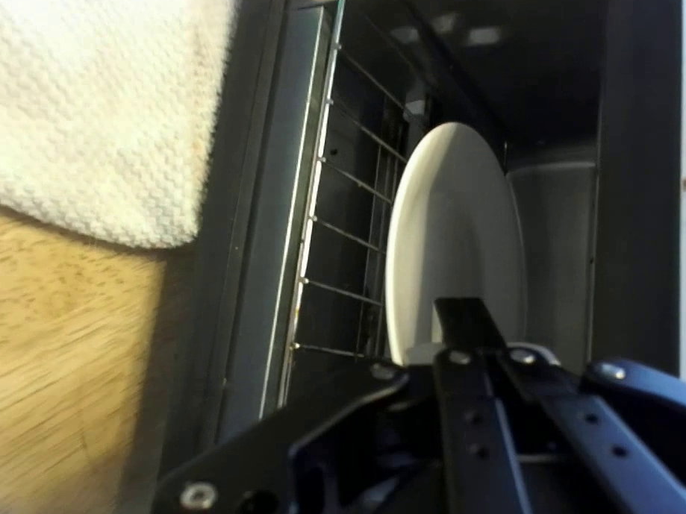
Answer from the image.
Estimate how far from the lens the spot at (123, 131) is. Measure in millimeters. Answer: about 218mm
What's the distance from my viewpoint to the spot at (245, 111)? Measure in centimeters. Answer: about 25.9cm
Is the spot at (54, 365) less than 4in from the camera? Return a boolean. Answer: false
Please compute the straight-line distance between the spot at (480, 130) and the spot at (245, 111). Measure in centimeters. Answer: about 17.5cm
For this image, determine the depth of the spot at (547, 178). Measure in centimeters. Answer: about 40.6cm
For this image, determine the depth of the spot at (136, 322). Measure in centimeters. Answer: about 24.0cm
